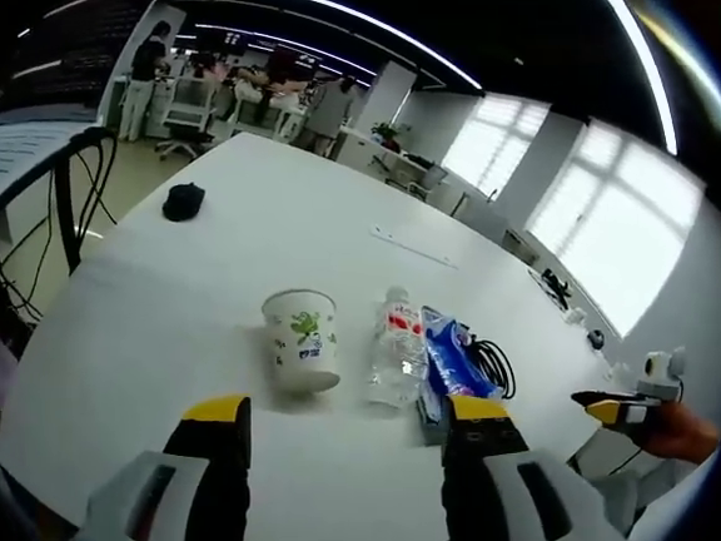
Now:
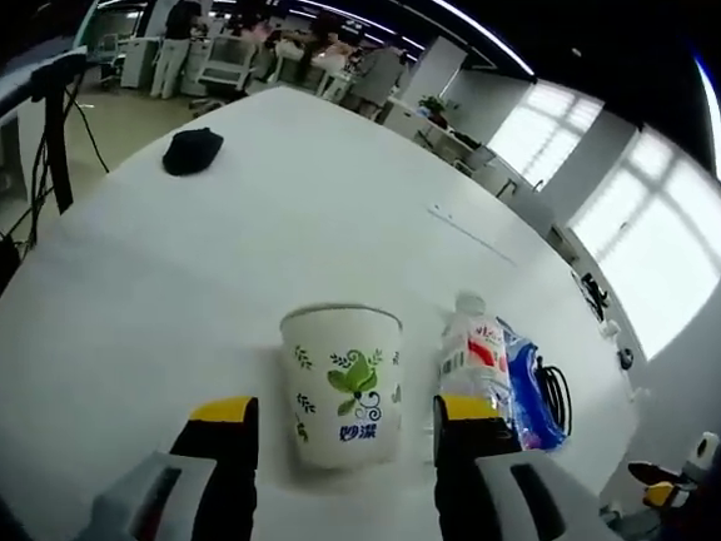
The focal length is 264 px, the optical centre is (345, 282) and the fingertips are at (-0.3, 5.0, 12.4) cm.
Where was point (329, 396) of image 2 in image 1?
[292, 336]
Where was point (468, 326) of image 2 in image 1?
[390, 307]
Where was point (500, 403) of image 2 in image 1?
[417, 355]
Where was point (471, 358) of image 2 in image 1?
[391, 327]
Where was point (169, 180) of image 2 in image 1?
[169, 225]
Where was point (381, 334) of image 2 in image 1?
[321, 306]
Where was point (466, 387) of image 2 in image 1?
[390, 349]
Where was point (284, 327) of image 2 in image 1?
[264, 310]
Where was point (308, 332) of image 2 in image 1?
[279, 306]
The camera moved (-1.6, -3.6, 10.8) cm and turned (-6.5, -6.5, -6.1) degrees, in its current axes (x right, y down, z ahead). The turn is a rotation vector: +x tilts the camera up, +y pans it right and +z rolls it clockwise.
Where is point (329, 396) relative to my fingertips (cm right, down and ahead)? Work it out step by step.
Same point in image 1: (292, 336)
Lens distortion: small
Without the rotation = (292, 336) rotated by (6.5, 6.5, 6.1) degrees = (319, 301)
Shift in y = 301 - 396 = -95 px
Pixels from centre = 301 - 282 = 19 px
Depth = (focal length * move down - pixels from centre * move ahead) / shift = (264 * (-3.6) - 19 * 10.8) / (-95) = (-950.4 - 205.2) / (-95) = -1155.6 / (-95) = 12.2 cm
Right of the camera ~ -0.8 cm
Down from the camera ~ 5.7 cm
From the fingertips = (right, down, depth) - fingertips = (-0.8, 5.7, 12.2) - (-0.3, 5.0, 12.4) = (-0.5, 0.7, -0.2) cm
If I closed now, would that point be between the fingertips? yes
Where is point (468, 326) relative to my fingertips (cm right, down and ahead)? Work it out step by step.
Same point in image 1: (390, 307)
Lens distortion: too large to triangulate
Depth ~ 21.0 cm
Right of the camera ~ 10.7 cm
Down from the camera ~ 3.8 cm
From the fingertips = (right, down, depth) - fingertips = (10.7, 3.8, 21.0) - (-0.3, 5.0, 12.4) = (11.0, -1.2, 8.6) cm
If I closed now, would that point be between the fingertips? no
